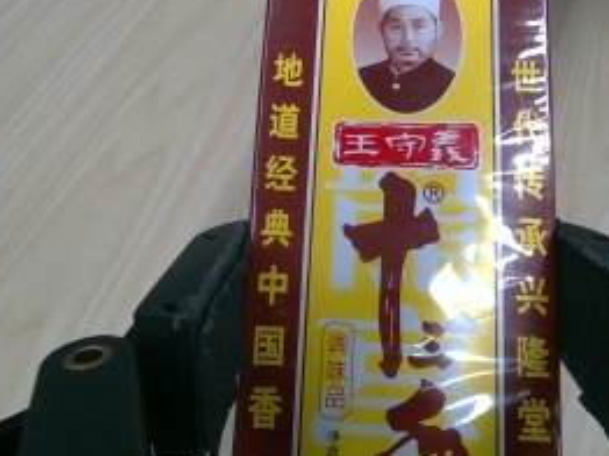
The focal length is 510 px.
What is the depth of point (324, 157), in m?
0.088
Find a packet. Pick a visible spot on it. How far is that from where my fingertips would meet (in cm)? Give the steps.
Where the fingertips would meet: pixel (396, 259), depth ~ 11.4 cm
Packet: pixel (398, 396), depth ~ 8.0 cm
Forward = object depth - fingertip depth = 8.0 - 11.4 = -3.4 cm
Right of the fingertips ~ -0.2 cm
Down from the fingertips ~ 2.0 cm
Distance = sqrt(forward**2 + right**2 + down**2) = sqrt((-3.4)**2 + (-0.2)**2 + 2.0**2) = 3.9 cm
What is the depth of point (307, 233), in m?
0.085
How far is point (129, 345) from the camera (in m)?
0.064
